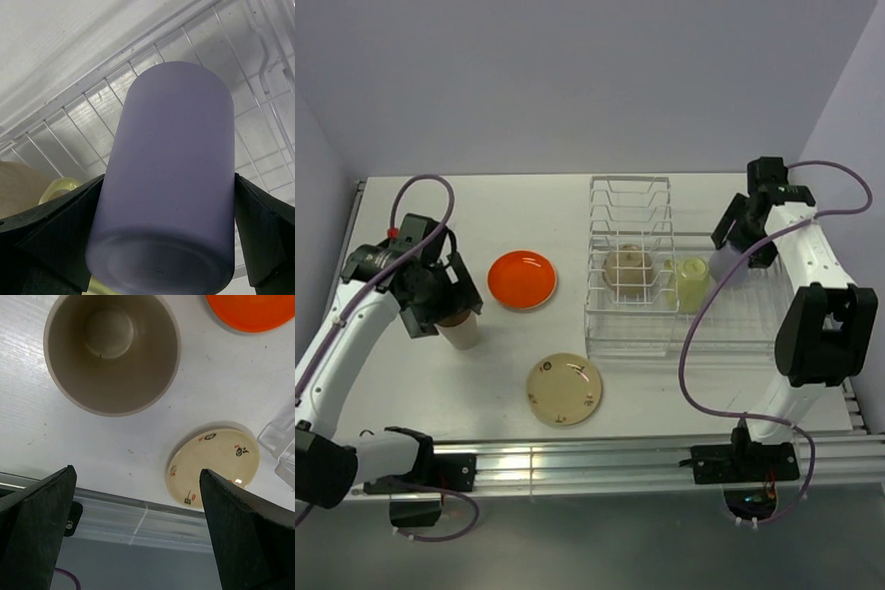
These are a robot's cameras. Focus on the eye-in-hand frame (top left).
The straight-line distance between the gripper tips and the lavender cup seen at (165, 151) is 0.041 m.
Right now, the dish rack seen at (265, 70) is 0.156 m from the gripper tips.
